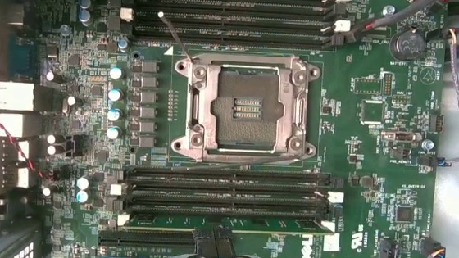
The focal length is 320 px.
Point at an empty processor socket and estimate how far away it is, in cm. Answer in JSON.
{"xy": [244, 107], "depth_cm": 22.8}
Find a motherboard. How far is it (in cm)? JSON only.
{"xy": [377, 142], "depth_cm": 23.4}
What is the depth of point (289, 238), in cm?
23.5
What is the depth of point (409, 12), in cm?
18.0
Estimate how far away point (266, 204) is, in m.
0.230
